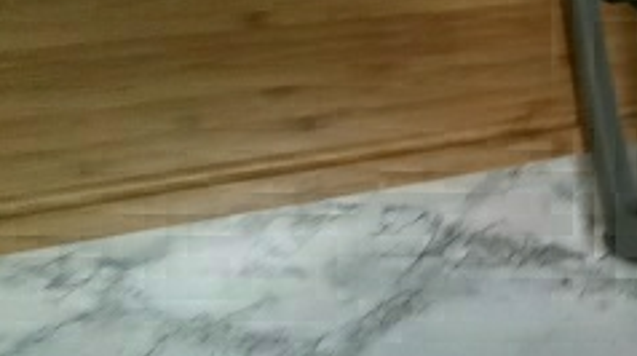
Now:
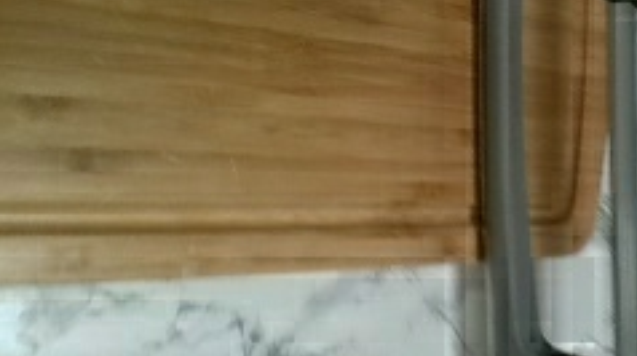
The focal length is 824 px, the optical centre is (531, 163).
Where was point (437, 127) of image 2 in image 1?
[539, 57]
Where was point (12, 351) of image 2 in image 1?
[289, 247]
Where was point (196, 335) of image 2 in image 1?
[398, 226]
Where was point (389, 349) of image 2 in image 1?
[532, 223]
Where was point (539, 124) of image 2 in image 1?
[623, 40]
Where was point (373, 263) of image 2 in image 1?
[508, 163]
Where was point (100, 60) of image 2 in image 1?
[304, 57]
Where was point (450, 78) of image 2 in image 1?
[544, 19]
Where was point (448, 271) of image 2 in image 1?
[570, 163]
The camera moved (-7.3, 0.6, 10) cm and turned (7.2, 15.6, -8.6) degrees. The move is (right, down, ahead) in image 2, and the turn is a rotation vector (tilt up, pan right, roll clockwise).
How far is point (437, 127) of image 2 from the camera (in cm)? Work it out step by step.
Same point in image 1: (539, 57)
Lens distortion: small
Corrected for the turn = (539, 57) rotated by (-7.2, -15.6, 8.6) degrees = (320, 145)
Parallax in x = 320 - 437 = -117 px
Pixels from centre = 320 - 531 = -211 px
Depth = (focal length * move right - pixels from centre * move ahead) / parallax = (824 * (-7.3) - (-211) * 10) / (-117) = (-6015.2 - (-2110)) / (-117) = -3905.2 / (-117) = 33.4 cm
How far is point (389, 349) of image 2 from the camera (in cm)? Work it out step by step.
Same point in image 1: (532, 223)
Lens distortion: small
Corrected for the turn = (532, 223) rotated by (-7.2, -15.6, 8.6) degrees = (283, 315)
Parallax in x = 283 - 389 = -106 px
Pixels from centre = 283 - 531 = -248 px
Depth = (focal length * move right - pixels from centre * move ahead) / parallax = (824 * (-7.3) - (-248) * 10) / (-106) = (-6015.2 - (-2480)) / (-106) = -3535.2 / (-106) = 33.4 cm
